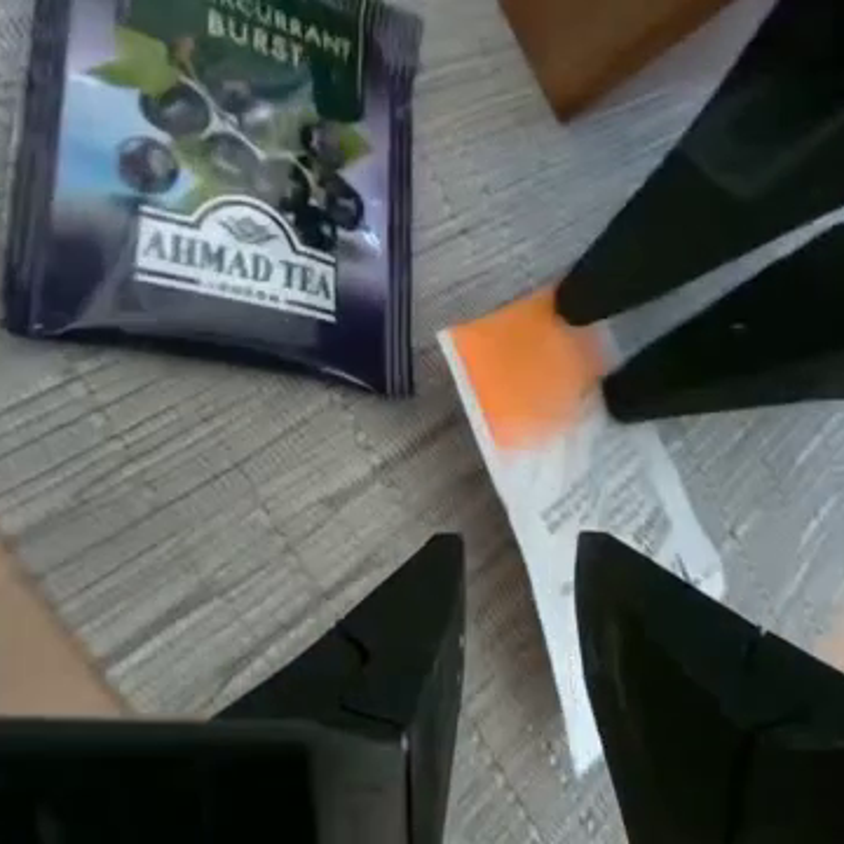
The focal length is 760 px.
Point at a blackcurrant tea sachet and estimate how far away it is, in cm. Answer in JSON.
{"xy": [209, 214], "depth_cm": 12.1}
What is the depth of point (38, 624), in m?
0.102
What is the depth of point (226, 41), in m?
0.130
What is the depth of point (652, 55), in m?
0.167
